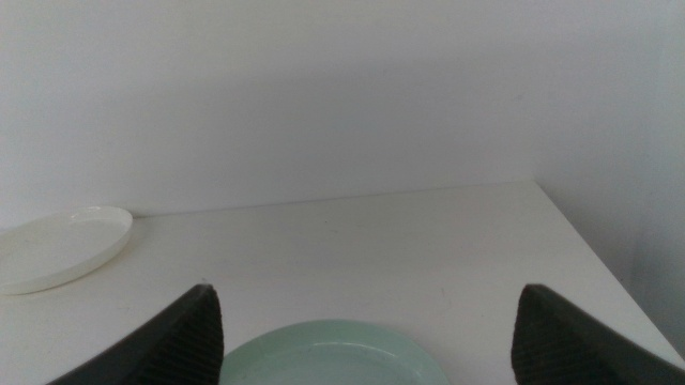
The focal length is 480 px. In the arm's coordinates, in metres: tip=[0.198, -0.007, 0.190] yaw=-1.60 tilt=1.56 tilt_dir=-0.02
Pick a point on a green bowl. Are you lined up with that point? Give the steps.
Green bowl: at (332, 352)
Spot straight below the gripper: below the picture
Gap right in the picture ≈ -0.037 m
Gap up in the picture ≈ 0.215 m
Picture right, in the arm's axes = (cos(yaw), sin(yaw)) = (cos(-1.60), sin(-1.60)) = (-0.029, -1.000)
Picture up, in the arm's axes = (-sin(yaw), cos(yaw)) = (1.000, -0.029)
Move = gap right * picture right + gap up * picture up = -0.037 * (-0.029, -1.000) + 0.215 * (1.000, -0.029) = (0.216, 0.031) m
Target = tip + move = (0.198, -0.007) + (0.216, 0.031) = (0.414, 0.024) m
Length of the move = sqrt(0.216^2 + 0.031^2) = 0.218 m
Lined up (within 0.02 m)? 0.218 >= 0.02, so no
